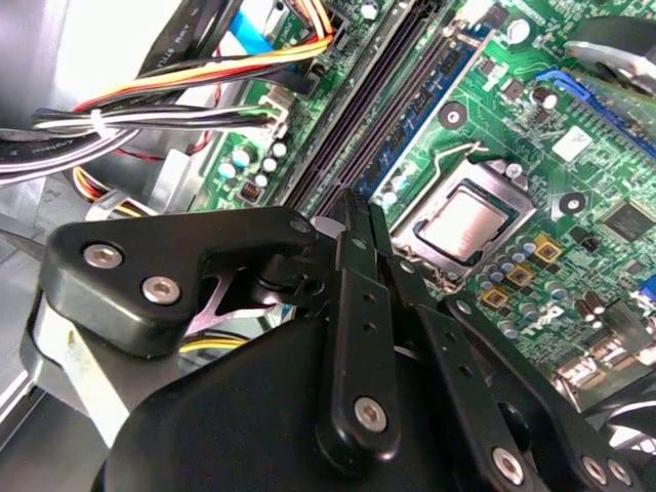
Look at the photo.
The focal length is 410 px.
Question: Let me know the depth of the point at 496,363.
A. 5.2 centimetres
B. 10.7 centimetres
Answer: B.

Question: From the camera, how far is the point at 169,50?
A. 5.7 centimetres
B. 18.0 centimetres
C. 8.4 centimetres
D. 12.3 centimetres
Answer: D.

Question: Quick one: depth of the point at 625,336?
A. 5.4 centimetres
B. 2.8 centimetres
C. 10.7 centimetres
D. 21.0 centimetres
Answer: D.

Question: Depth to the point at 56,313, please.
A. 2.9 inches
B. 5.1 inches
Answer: A.

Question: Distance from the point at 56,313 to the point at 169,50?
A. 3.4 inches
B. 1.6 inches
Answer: A.

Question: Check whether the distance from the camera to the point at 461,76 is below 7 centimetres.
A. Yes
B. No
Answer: B.

